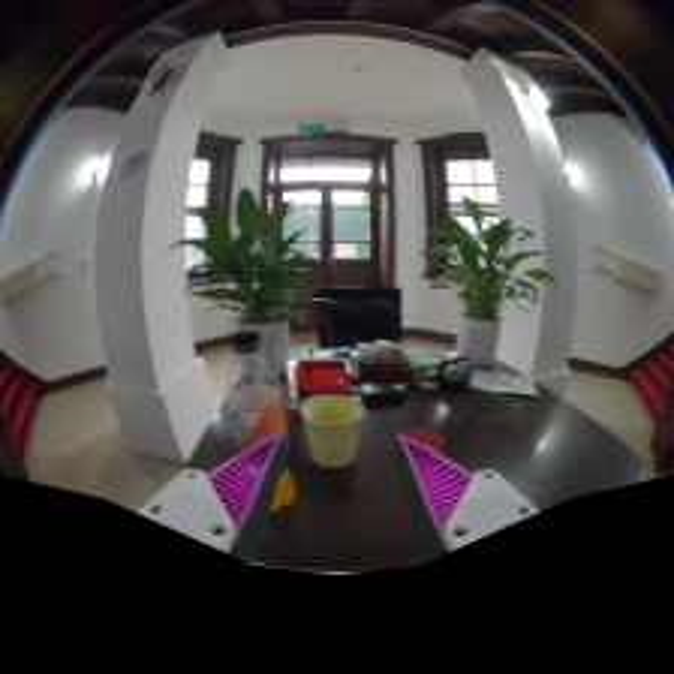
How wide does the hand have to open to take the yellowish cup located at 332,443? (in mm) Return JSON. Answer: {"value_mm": 85}
